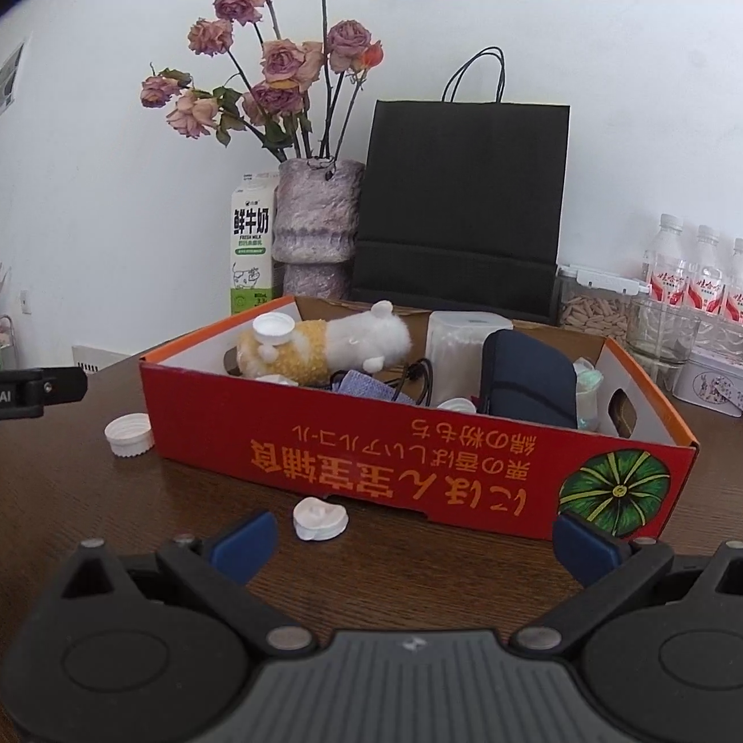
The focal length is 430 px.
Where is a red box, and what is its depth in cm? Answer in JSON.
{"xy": [486, 473], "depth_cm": 20.6}
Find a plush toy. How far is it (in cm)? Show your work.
Position in the image: (368, 342)
Endpoints: (239, 367), (408, 331)
Span in pixels = sqrt((408 - 239)^2 + (367 - 331)^2) = 173 px
Actual span: about 13.0 cm
Distance from the camera = focal length * actual span / span in pixels = 430 * 13.0 / 173 = 32.3 cm
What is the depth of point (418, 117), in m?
0.442
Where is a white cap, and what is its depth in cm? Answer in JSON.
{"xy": [130, 437], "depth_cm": 24.9}
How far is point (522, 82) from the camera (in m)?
0.461
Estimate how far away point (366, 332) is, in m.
0.315
